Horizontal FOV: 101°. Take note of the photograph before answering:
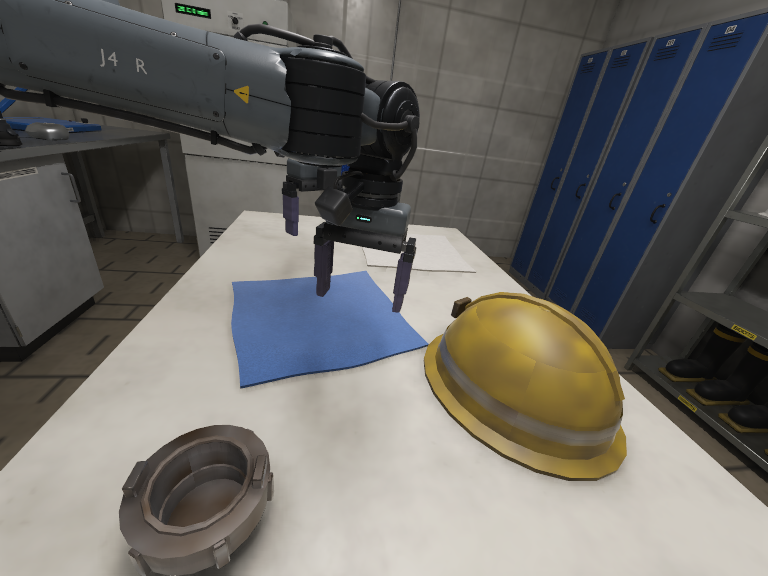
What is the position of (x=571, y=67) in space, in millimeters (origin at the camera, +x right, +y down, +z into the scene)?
(1636, -1924, 2755)

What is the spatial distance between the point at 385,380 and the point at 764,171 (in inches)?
96.64

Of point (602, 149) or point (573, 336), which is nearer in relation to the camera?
point (573, 336)

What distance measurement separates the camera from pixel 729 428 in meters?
1.479

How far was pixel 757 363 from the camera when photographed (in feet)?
5.001

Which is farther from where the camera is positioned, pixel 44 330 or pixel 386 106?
pixel 44 330

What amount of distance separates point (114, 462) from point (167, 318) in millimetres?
261

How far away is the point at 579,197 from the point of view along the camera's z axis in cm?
230.8

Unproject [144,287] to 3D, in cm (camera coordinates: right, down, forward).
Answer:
(-158.2, -0.3, 208.5)

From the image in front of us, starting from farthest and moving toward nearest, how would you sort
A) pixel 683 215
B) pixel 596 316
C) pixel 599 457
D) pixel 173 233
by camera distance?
1. pixel 173 233
2. pixel 596 316
3. pixel 683 215
4. pixel 599 457

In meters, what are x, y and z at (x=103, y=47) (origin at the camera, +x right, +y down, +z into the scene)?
(-0.187, -0.160, 0.210)

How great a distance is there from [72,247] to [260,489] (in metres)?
2.033

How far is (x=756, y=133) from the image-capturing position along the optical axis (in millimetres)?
1556

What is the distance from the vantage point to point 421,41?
2.513 metres

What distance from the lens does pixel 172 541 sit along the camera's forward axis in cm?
21.6

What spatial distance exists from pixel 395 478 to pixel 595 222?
2422mm

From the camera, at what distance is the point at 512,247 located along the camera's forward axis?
3.519 metres

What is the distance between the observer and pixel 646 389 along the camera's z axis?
1.813 metres

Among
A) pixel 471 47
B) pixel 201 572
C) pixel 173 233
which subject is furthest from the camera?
pixel 173 233

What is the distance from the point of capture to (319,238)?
388 mm

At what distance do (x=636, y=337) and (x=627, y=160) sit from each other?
115.3 centimetres

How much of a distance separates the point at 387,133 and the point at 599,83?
106.95 inches
